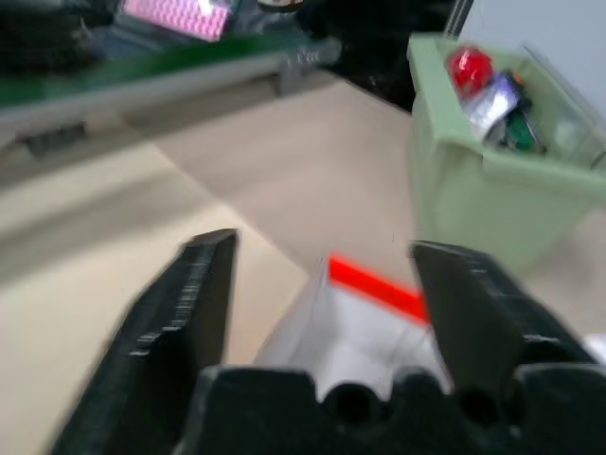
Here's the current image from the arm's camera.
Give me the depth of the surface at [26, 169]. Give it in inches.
15.1 in
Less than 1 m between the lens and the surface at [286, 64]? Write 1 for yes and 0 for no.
1
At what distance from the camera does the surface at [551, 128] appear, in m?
0.361 m
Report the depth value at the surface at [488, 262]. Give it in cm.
7.9 cm
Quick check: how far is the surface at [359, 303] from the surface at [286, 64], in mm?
412 mm
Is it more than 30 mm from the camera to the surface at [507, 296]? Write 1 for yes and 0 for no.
1
